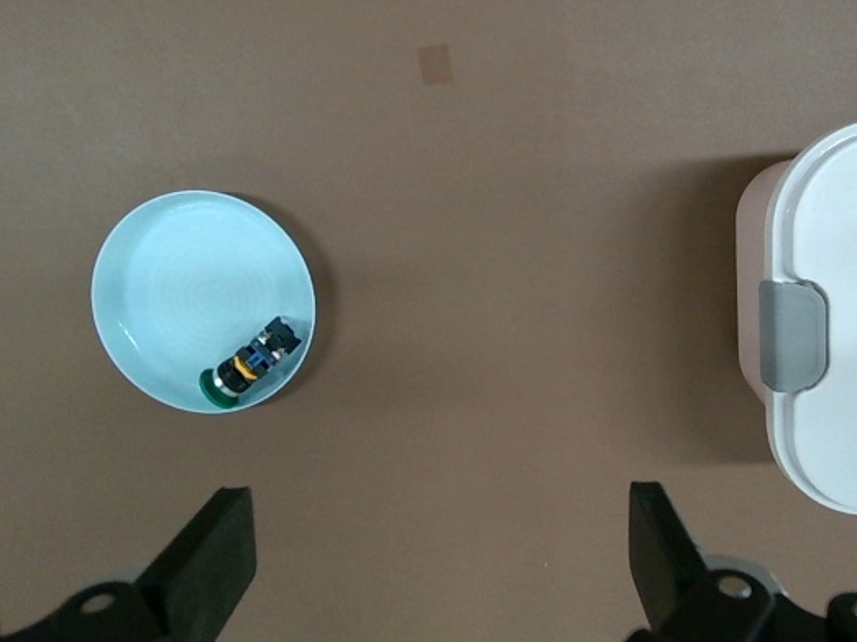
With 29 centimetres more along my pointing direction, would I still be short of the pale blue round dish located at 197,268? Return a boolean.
True
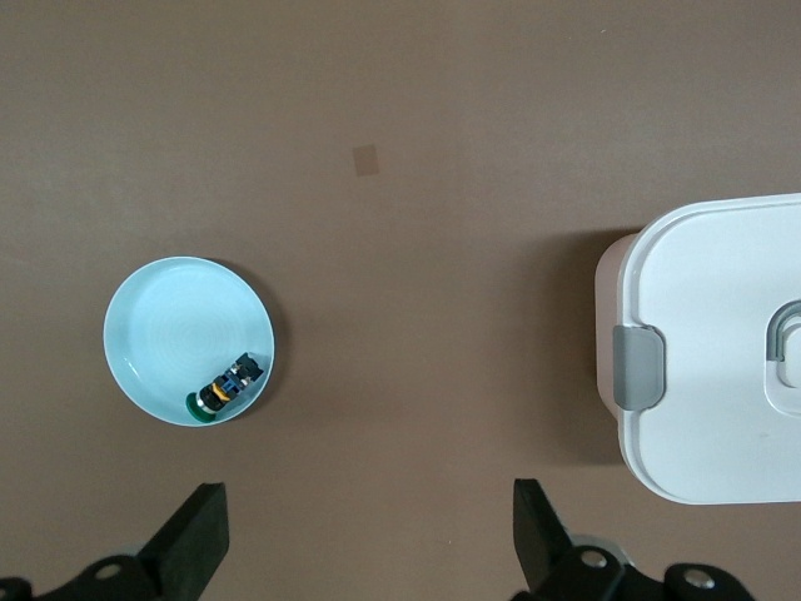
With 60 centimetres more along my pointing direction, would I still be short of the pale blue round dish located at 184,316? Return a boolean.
False
